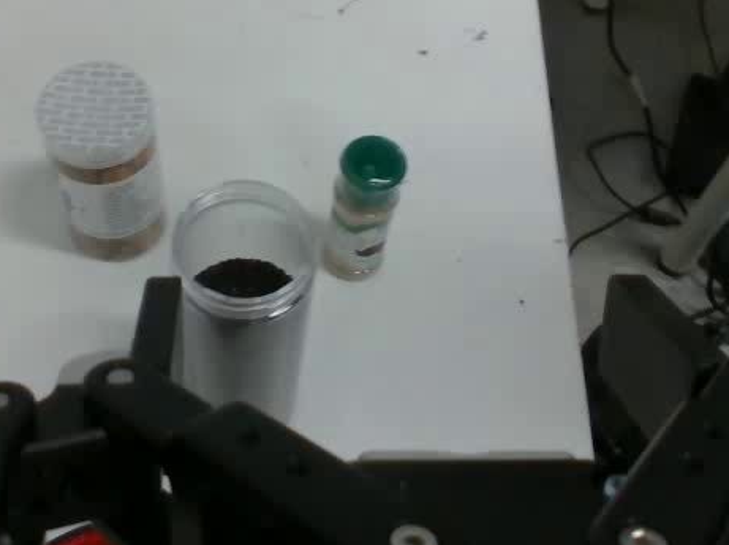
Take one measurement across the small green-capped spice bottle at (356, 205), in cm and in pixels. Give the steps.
True span: about 3.3 cm
Edges: (334, 200), (391, 214)
Apparent span = sqrt((391 - 334)^2 + (214 - 200)^2) = 59 px
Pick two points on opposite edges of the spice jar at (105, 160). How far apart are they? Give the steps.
True span: about 5.7 cm
Edges: (57, 167), (158, 154)
Apparent span = sqrt((158 - 57)^2 + (167 - 154)^2) = 102 px
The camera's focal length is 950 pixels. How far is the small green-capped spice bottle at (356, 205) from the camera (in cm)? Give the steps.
Depth = focal length * true span / apparent span = 950 * 3.3 / 59 = 53.1 cm
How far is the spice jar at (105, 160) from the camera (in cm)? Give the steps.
Depth = focal length * true span / apparent span = 950 * 5.7 / 102 = 53.1 cm
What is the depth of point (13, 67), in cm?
69.3
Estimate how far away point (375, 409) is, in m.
0.552
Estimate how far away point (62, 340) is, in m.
0.575
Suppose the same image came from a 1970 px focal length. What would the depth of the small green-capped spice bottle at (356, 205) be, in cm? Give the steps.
Depth = focal length * true span / apparent span = 1970 * 3.3 / 59 = 110.2 cm
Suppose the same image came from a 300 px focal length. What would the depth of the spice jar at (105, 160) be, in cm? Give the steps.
Depth = focal length * true span / apparent span = 300 * 5.7 / 102 = 16.8 cm
